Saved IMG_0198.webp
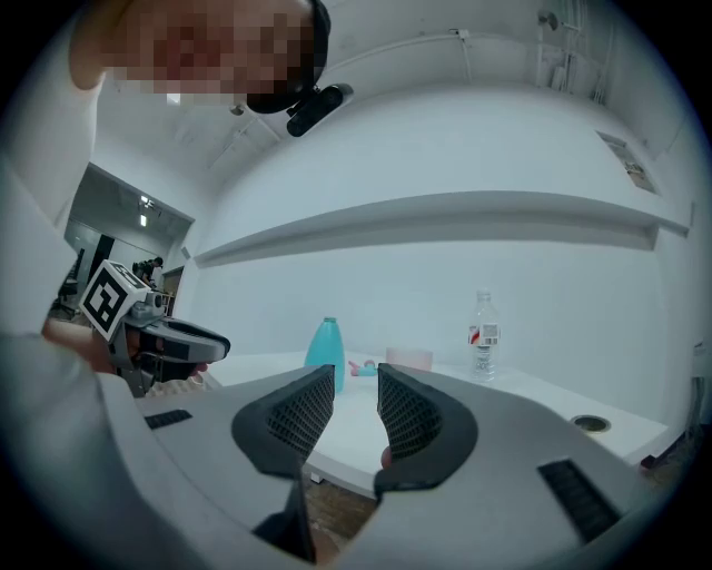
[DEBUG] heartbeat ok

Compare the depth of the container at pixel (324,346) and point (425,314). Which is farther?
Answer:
My answer is point (425,314).
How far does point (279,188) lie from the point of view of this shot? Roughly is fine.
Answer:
It's about 52 inches away.
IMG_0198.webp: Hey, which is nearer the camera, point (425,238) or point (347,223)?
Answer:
The nearer one is point (425,238).
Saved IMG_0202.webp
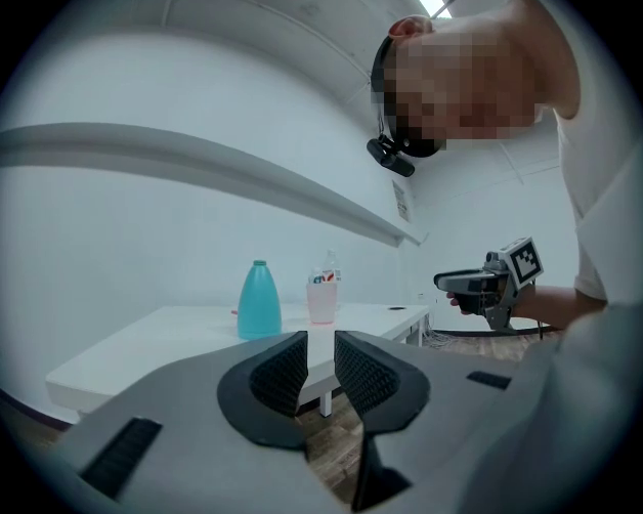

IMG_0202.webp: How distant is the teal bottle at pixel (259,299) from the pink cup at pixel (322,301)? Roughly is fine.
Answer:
I'd say 6 inches.
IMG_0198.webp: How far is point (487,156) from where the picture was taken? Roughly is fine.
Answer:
Roughly 23 inches from the viewpoint.
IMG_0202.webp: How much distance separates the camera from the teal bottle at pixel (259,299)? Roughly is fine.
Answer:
I'd say 10 inches.
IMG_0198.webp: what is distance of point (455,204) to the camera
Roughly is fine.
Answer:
27 inches or so.
